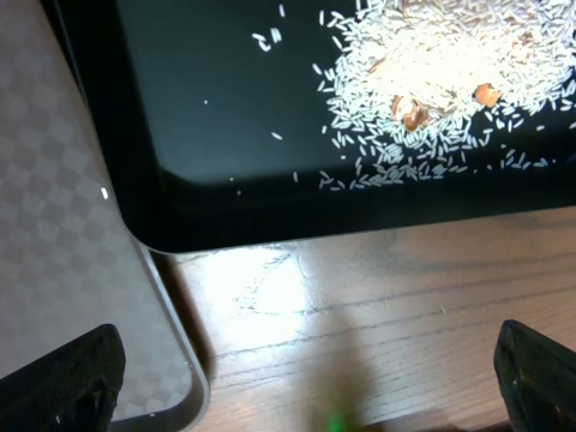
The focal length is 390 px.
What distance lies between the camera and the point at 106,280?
0.828 feet

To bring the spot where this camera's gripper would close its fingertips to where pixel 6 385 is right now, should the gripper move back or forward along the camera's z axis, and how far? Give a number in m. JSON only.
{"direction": "back", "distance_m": 0.028}

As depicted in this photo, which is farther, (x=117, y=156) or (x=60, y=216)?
(x=60, y=216)

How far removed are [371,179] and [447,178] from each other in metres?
0.045

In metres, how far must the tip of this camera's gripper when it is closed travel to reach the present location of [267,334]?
0.183

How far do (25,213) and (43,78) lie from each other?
8.1 cm

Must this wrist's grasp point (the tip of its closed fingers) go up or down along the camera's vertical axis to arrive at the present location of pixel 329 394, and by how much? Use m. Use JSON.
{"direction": "down", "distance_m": 0.099}

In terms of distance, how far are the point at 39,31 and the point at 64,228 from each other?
10.9 centimetres

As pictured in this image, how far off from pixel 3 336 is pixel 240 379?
164mm

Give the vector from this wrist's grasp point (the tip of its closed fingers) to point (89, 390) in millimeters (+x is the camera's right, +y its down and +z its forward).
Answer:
(-45, 3, -11)

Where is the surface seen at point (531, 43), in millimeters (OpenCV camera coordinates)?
(129, -91, 199)

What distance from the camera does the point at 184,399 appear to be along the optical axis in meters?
0.287

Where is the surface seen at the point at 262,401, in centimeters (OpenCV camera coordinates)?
(-1.9, 13.9, 29.2)

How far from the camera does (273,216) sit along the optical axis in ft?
0.729

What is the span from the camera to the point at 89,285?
0.254 meters

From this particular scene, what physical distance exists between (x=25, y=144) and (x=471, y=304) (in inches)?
11.55

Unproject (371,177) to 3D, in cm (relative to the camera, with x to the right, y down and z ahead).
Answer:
(4.9, -2.3, 22.8)

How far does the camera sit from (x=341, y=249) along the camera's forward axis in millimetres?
248

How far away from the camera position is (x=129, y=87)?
0.674 ft

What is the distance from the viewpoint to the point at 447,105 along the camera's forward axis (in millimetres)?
211

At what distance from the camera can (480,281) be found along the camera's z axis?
256 mm

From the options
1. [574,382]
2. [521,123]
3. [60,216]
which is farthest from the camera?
[60,216]

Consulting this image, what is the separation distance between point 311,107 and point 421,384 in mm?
218

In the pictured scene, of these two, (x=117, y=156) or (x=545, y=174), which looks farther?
(x=545, y=174)

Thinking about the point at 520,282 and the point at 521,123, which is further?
the point at 520,282

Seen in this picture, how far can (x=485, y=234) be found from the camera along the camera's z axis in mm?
244

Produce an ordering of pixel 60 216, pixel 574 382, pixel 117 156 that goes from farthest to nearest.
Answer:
1. pixel 60 216
2. pixel 117 156
3. pixel 574 382
